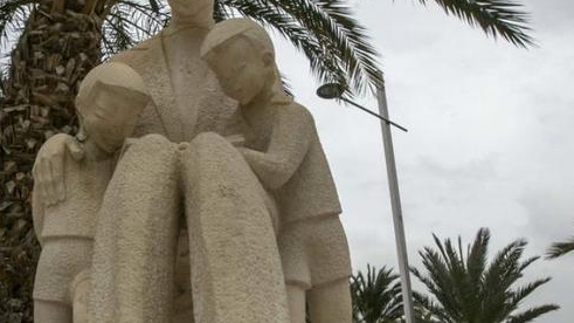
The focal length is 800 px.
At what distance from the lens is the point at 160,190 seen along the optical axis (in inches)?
92.4

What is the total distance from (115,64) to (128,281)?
0.81 meters

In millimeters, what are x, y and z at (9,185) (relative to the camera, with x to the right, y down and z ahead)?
(-2452, 200, 6825)

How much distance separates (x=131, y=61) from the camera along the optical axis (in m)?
2.96

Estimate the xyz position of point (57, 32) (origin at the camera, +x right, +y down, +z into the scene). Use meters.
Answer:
(-2.11, -1.19, 7.26)

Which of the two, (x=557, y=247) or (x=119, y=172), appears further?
(x=557, y=247)

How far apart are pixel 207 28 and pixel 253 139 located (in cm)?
54

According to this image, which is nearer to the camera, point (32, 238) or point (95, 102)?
point (95, 102)

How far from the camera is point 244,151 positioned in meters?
2.49

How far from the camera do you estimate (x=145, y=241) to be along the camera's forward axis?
227 cm

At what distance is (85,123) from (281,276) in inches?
34.2

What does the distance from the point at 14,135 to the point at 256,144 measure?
190 inches

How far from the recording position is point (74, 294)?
2402 millimetres

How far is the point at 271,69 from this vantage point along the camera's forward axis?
2.73 m

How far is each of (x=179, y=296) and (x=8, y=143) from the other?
16.2 ft

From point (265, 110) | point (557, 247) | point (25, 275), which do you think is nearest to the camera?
point (265, 110)

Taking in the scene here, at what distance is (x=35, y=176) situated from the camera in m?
2.61

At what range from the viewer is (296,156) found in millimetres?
2552

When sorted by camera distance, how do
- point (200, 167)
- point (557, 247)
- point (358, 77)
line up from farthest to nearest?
point (557, 247)
point (358, 77)
point (200, 167)

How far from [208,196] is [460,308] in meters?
20.4

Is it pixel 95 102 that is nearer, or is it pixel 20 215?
pixel 95 102

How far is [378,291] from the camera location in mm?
25274

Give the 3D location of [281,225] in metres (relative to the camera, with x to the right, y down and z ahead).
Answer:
(-0.02, 0.21, 2.60)
